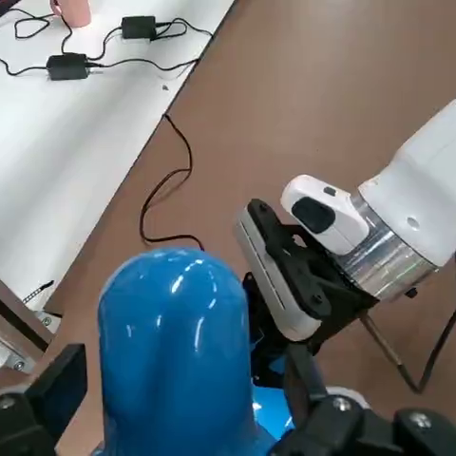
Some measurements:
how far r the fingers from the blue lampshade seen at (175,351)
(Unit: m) Around 0.039m.
